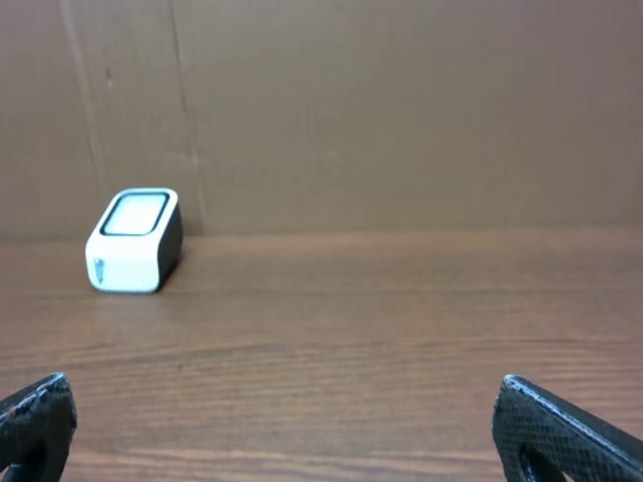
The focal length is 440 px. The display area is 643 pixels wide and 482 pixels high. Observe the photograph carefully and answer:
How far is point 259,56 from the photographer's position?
0.552 metres

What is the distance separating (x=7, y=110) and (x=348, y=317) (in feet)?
1.824

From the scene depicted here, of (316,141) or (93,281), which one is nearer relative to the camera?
(93,281)

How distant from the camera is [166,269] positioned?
1.696ft

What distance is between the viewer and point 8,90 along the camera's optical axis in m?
0.563

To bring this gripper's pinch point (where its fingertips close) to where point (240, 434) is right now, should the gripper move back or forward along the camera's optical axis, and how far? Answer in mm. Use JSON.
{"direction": "forward", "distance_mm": 219}

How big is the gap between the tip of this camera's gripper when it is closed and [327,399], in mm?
267

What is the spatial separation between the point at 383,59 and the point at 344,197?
187mm

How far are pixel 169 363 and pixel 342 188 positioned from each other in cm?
34.5

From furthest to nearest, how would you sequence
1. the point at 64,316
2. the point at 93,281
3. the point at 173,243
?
1. the point at 173,243
2. the point at 93,281
3. the point at 64,316

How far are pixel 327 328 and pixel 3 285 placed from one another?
1.380 feet

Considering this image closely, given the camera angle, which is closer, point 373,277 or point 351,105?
point 373,277

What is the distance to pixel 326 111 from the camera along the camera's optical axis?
0.581 metres

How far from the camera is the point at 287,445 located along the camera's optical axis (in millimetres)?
306

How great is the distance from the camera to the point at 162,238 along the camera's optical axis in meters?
0.493

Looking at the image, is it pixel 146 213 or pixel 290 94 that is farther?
pixel 290 94

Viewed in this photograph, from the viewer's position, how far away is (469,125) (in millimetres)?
590

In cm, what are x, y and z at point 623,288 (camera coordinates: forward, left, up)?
(48.7, -31.7, -5.0)

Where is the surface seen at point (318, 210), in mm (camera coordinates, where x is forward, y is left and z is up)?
(634, 6, 44)

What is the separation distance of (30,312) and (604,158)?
0.743 m

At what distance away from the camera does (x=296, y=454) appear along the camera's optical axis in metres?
0.299

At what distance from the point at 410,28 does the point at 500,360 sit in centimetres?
39.9

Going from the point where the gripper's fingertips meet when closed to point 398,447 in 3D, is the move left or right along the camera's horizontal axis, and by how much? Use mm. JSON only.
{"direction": "right", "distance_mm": 61}

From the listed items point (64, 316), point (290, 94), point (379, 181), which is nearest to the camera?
point (64, 316)

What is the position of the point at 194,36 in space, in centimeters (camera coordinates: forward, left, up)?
(54.1, 16.3, 26.2)

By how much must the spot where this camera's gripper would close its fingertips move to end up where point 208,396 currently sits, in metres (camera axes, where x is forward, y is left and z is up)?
(0.253, 0.084, -0.093)

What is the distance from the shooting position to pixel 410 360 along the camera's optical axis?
386 millimetres
